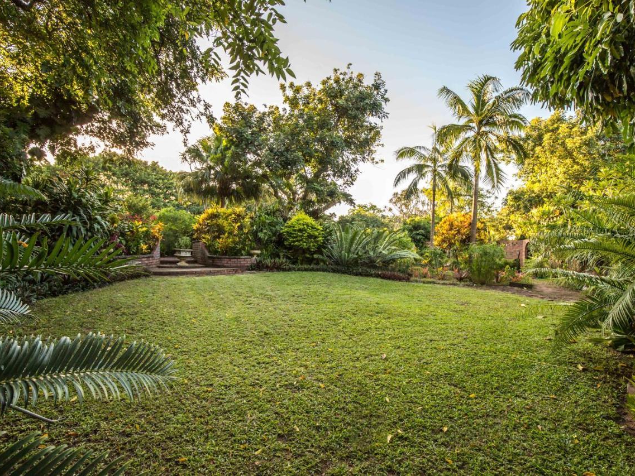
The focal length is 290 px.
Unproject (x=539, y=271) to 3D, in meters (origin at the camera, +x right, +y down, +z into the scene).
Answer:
(2.64, 0.40, 3.34)

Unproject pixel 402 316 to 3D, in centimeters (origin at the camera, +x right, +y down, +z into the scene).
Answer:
(129, 118, 428)

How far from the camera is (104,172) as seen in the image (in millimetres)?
11474

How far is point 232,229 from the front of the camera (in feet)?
32.0

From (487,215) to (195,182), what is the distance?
22.5 meters

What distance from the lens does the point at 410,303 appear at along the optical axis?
509 cm

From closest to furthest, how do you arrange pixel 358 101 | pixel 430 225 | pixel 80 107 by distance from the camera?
pixel 80 107, pixel 358 101, pixel 430 225

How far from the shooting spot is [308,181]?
1545 cm

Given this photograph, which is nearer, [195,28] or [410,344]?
[195,28]

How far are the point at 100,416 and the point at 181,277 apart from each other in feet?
17.9

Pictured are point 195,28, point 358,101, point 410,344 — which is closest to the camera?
point 195,28

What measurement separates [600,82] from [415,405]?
9.70ft

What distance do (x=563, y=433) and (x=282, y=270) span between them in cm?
751

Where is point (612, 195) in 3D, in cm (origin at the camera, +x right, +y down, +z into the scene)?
(307, -45, 290)

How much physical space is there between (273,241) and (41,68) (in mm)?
6505

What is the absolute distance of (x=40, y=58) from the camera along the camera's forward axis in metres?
4.78

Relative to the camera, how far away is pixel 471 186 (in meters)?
16.0

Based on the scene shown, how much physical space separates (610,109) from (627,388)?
233 centimetres

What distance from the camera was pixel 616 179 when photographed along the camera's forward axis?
3.68m

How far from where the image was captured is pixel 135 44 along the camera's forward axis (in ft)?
11.0

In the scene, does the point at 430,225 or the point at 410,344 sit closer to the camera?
the point at 410,344

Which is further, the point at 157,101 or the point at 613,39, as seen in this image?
the point at 157,101

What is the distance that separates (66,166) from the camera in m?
7.56
